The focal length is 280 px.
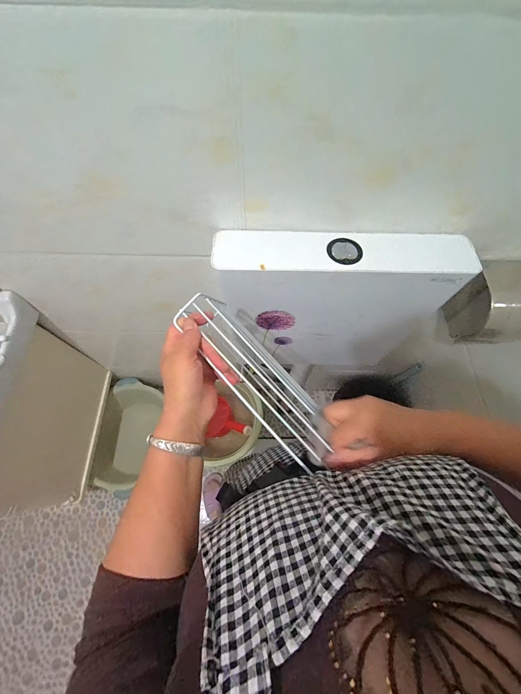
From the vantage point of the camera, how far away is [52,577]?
0.983m

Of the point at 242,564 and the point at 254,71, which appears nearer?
the point at 242,564

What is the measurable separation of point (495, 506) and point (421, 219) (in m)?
0.392

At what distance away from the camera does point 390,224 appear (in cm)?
44.1

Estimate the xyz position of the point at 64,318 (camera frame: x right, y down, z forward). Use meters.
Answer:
(-0.502, -0.072, 0.712)

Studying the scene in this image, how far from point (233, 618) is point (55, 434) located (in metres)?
0.887

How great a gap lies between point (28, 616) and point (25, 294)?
109.3 centimetres

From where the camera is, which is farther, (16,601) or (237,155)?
(16,601)

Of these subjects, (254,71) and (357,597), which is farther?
(254,71)

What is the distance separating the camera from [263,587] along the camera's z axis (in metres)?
0.176

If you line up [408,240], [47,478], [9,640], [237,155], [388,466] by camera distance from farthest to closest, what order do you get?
[9,640] > [47,478] > [408,240] > [237,155] > [388,466]

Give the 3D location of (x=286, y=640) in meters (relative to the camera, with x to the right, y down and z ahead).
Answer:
(0.014, 0.158, 0.150)

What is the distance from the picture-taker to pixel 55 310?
2.235ft

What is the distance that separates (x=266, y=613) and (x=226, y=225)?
451 millimetres

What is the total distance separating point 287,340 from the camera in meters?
0.621

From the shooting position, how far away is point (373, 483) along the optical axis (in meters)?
0.230

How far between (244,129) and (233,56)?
6.2 cm

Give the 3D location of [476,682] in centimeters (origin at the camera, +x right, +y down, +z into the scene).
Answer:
(10.0, 15.5, 12.9)

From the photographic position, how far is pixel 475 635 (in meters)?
0.145

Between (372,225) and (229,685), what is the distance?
0.515 meters

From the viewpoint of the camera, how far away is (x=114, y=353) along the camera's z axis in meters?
1.026

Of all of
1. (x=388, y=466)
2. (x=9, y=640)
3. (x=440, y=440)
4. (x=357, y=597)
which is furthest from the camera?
(x=9, y=640)

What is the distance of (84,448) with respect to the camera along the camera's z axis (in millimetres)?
923
